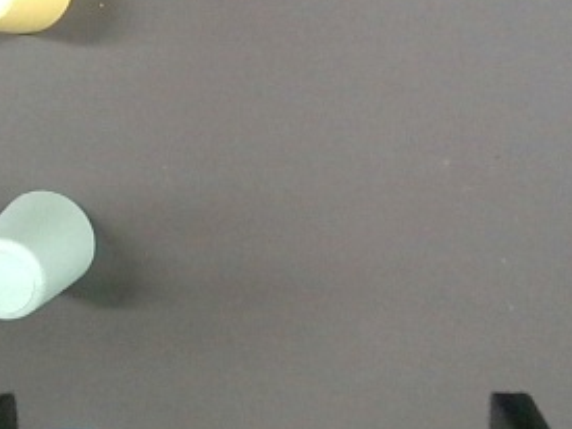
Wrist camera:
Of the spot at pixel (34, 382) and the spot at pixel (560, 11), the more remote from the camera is the spot at pixel (34, 382).
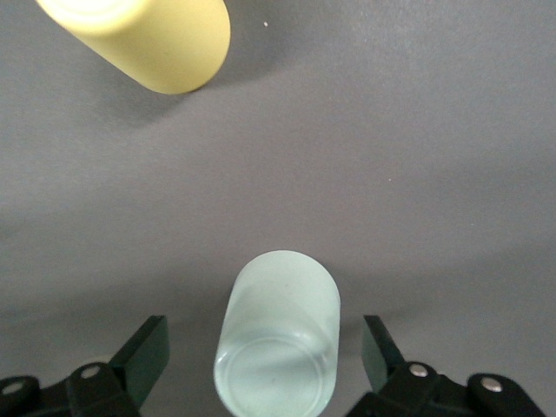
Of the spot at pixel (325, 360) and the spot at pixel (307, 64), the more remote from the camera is the spot at pixel (307, 64).
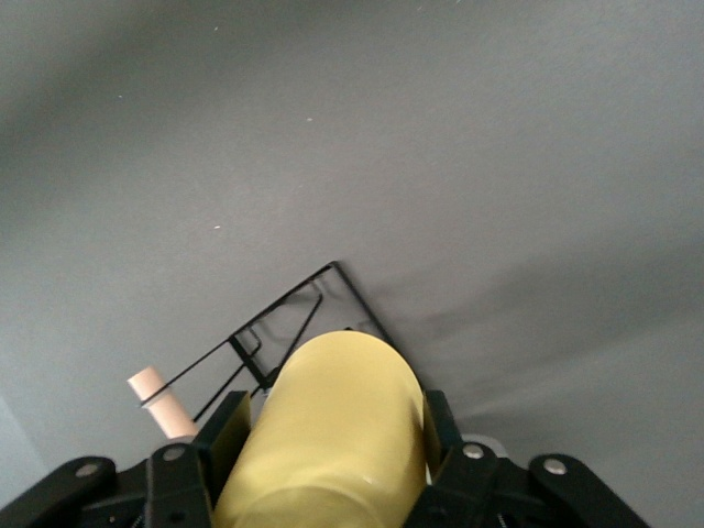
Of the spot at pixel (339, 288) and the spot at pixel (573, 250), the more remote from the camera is the spot at pixel (339, 288).
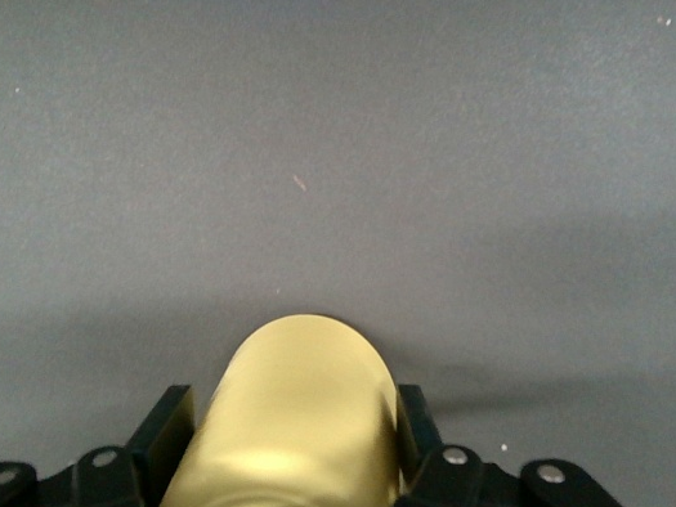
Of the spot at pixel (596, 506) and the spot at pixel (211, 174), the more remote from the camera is the spot at pixel (211, 174).
